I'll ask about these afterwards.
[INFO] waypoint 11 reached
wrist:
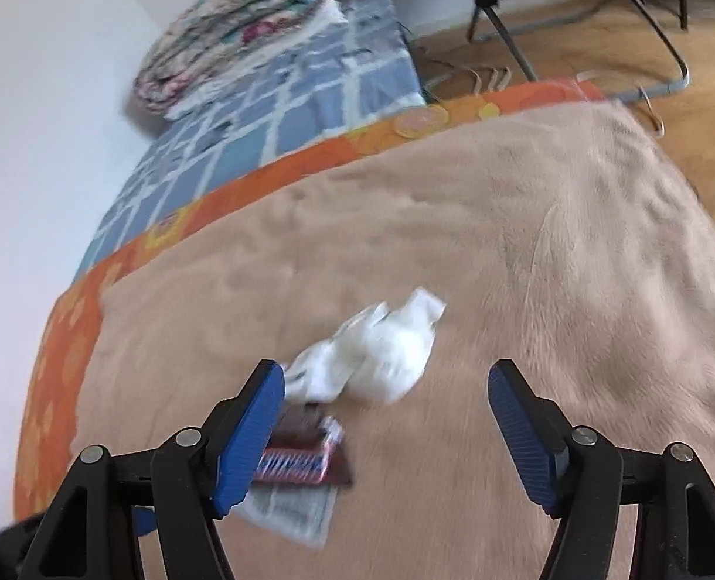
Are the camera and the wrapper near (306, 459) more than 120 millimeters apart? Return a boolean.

True

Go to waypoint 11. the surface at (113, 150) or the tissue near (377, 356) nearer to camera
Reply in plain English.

It's the tissue near (377, 356).

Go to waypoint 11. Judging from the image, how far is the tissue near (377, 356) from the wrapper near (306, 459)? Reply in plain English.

Looks like 70 millimeters.

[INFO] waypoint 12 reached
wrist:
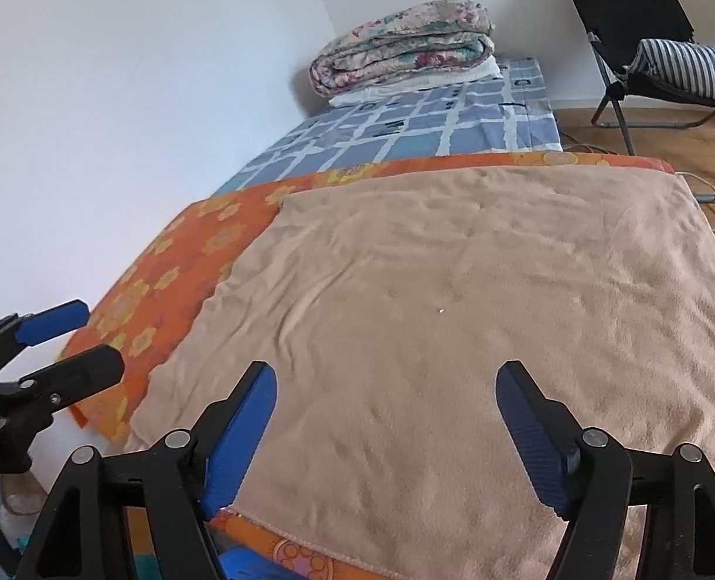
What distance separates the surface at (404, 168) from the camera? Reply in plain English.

I'd estimate 621 millimeters.

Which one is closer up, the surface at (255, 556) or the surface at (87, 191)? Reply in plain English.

I'd say the surface at (255, 556).

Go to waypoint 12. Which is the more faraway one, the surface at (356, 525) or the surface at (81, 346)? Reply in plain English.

The surface at (81, 346), by depth.

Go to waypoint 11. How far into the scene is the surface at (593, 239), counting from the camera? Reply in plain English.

189 millimeters or so.

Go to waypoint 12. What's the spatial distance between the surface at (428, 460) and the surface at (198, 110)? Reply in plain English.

Close to 1173 millimeters.

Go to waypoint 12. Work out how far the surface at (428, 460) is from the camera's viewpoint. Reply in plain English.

Maybe 237 millimeters.

